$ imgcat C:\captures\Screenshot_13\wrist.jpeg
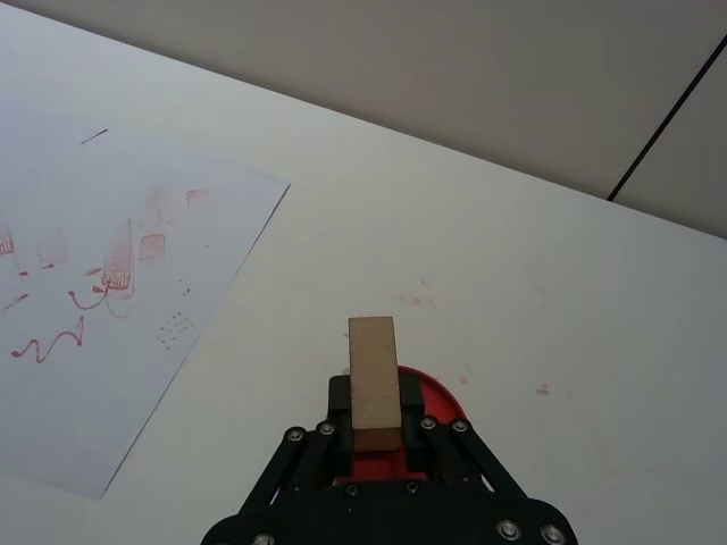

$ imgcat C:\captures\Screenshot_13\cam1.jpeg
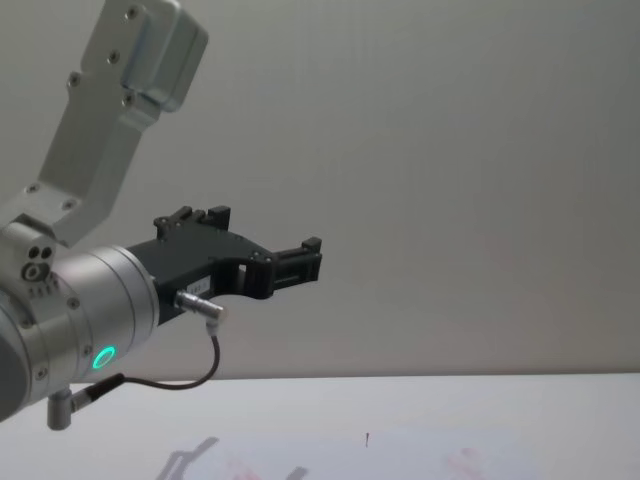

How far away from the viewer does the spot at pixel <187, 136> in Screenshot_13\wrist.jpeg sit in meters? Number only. 0.279
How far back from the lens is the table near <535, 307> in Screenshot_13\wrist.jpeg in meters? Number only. 0.262
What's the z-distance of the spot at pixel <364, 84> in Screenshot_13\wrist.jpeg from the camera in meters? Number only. 0.376
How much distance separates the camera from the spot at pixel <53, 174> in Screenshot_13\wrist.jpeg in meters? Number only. 0.245
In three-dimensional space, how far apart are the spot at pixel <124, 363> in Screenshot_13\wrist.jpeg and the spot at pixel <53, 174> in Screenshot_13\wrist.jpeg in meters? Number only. 0.124
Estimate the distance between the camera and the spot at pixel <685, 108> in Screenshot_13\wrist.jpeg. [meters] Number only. 0.334
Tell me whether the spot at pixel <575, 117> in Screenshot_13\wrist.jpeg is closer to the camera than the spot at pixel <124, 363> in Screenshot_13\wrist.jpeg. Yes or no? No
